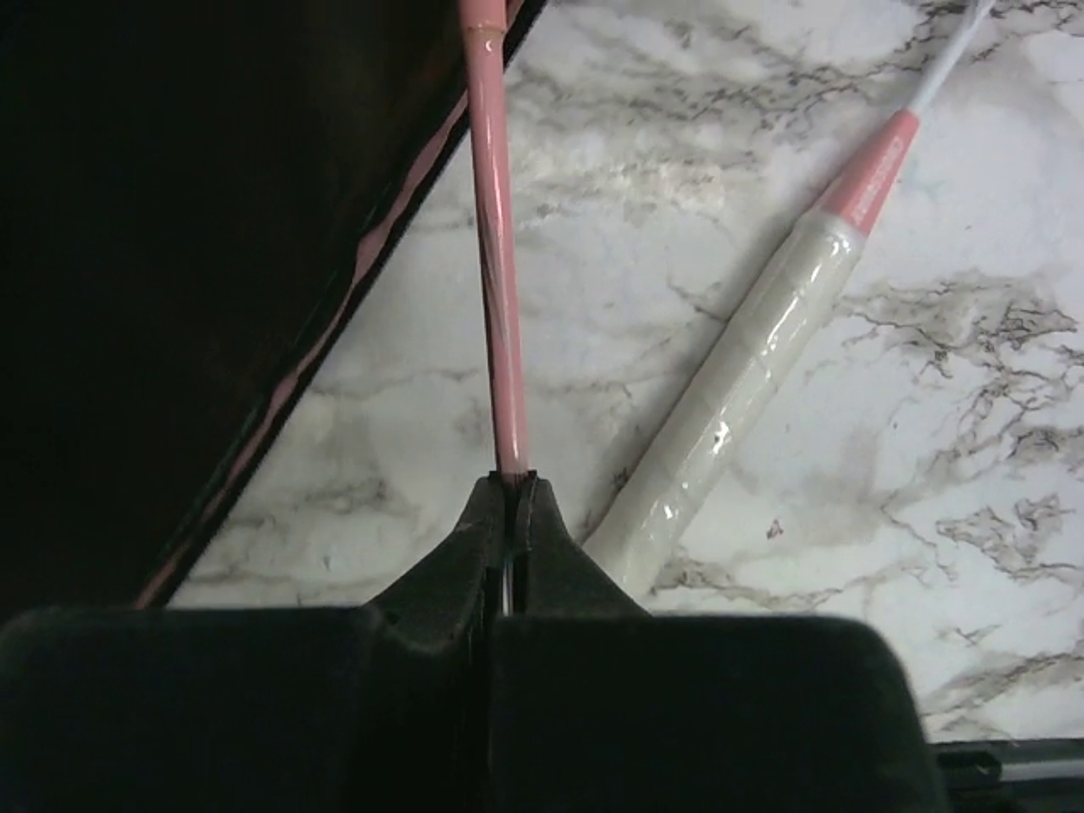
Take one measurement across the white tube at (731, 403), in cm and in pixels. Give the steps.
True size ≈ 2.5 cm
Edges: (693, 379), (754, 419)
Apparent size = sqrt((754 - 693)^2 + (419 - 379)^2) = 73 px
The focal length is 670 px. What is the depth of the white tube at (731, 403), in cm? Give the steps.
Depth = focal length * true size / apparent size = 670 * 2.5 / 73 = 22.9 cm
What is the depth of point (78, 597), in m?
0.212
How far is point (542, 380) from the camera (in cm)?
22.9
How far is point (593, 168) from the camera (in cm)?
21.4
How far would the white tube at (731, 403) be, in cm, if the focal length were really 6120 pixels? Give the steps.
Depth = focal length * true size / apparent size = 6120 * 2.5 / 73 = 209.6 cm
